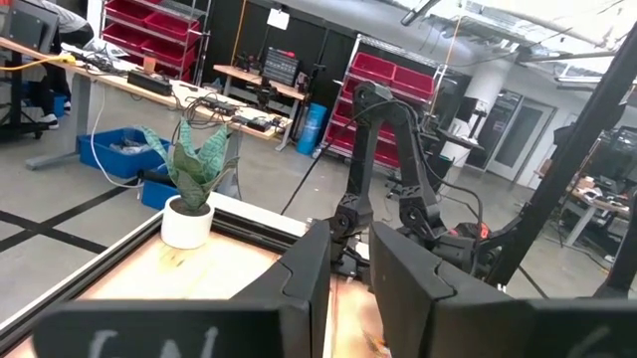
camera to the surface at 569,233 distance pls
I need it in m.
4.497

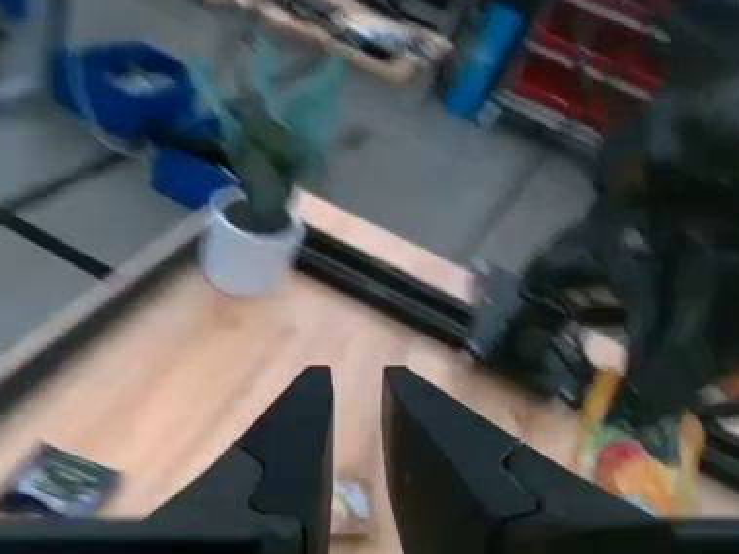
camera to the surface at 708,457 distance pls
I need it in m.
0.701

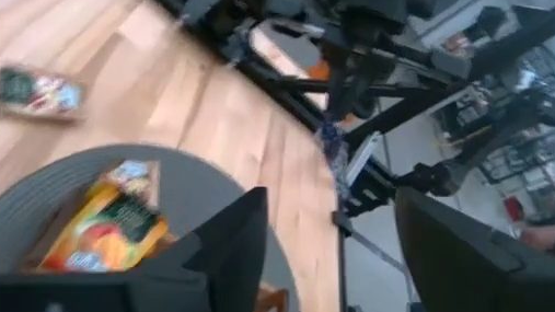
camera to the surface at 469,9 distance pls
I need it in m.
4.584

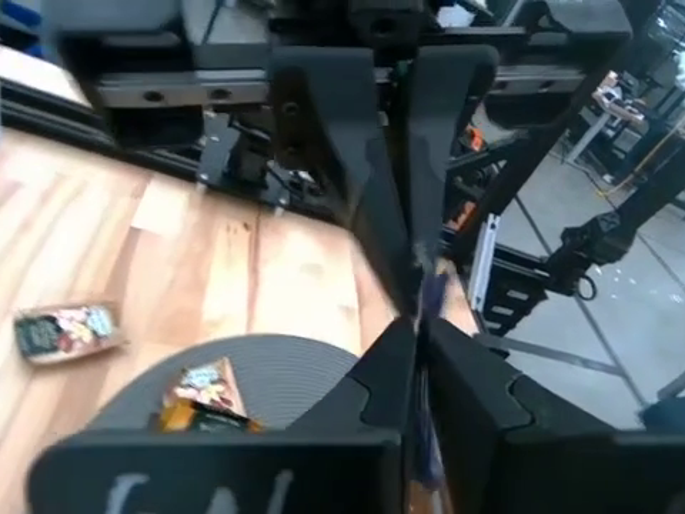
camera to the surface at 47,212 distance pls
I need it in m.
0.504

